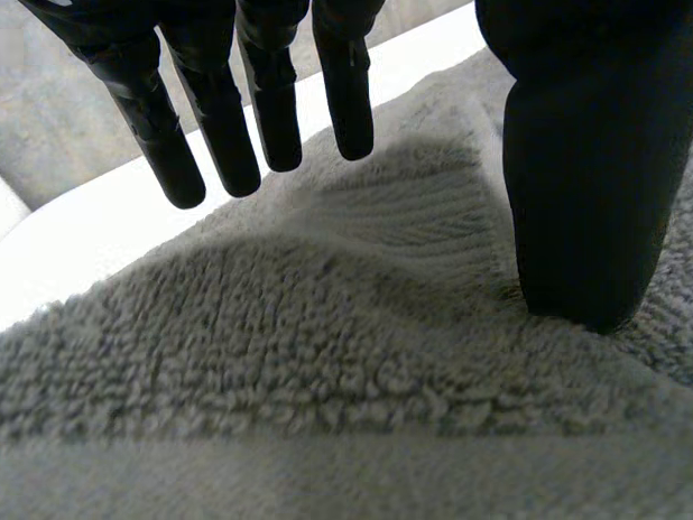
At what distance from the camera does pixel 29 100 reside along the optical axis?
1.818 feet

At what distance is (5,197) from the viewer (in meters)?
0.56

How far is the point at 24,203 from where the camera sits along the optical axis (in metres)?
0.59

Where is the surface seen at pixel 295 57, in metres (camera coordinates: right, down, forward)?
(-0.069, -0.273, 0.595)

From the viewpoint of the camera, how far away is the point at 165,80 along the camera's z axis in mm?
572

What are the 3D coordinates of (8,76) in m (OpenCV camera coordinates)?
(-0.414, -0.225, 0.539)

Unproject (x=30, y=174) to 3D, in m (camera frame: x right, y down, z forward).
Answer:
(-0.428, -0.116, 0.594)

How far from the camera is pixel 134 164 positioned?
1.922ft

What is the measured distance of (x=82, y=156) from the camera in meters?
0.60

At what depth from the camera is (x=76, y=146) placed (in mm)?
589

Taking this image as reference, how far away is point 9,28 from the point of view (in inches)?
20.40

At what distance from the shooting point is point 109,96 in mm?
570
